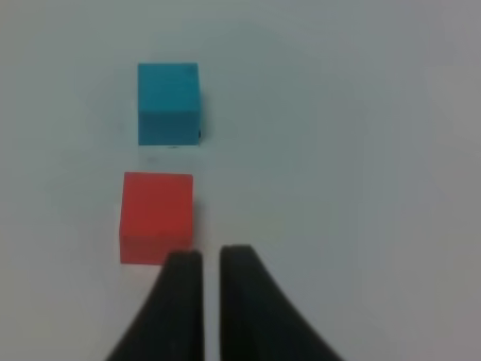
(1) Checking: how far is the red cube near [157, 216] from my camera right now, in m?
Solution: 0.362 m
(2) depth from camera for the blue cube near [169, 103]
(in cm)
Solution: 41.2 cm
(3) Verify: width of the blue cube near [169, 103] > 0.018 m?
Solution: Yes
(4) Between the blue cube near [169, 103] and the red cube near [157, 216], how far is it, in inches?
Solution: 3.2 in
